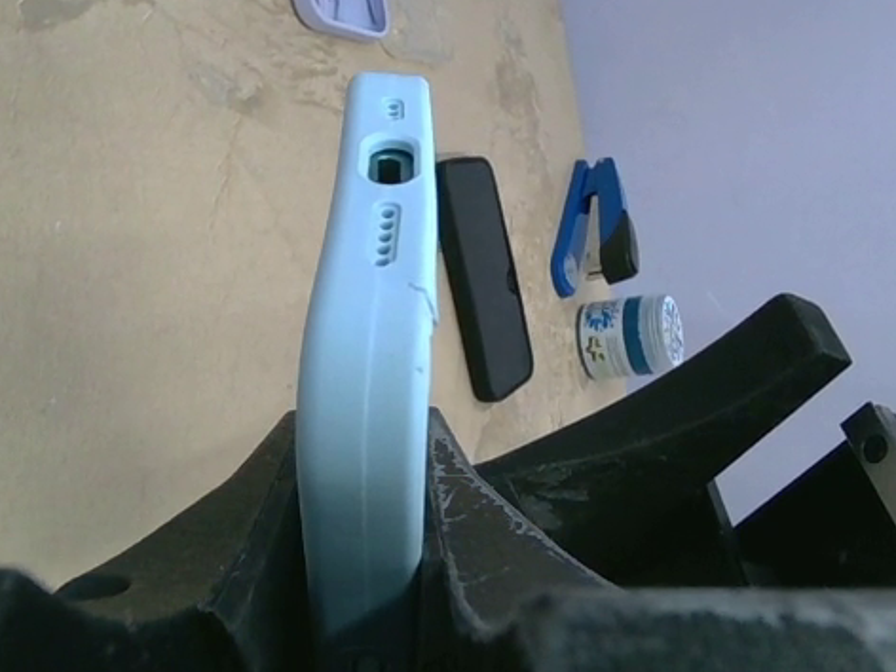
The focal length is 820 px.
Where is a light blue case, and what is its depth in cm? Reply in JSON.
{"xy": [367, 298], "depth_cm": 8.2}
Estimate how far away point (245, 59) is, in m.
0.36
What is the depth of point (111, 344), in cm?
27.7
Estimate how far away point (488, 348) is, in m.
0.50
